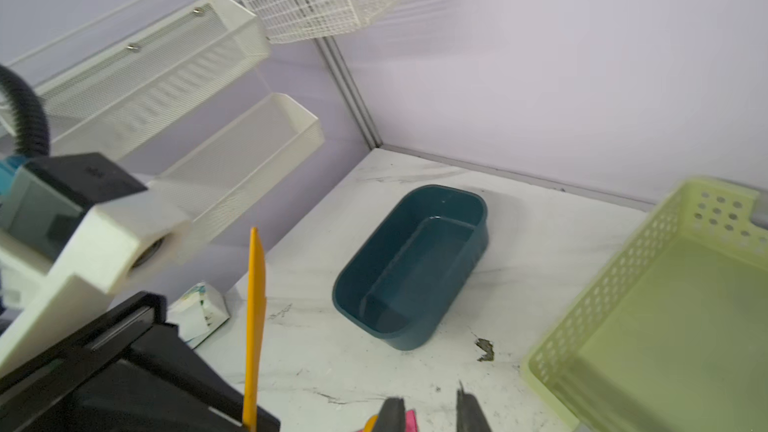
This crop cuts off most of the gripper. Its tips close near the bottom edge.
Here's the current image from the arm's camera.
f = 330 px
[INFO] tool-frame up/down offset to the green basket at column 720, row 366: 174 mm down
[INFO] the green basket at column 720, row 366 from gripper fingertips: 374 mm
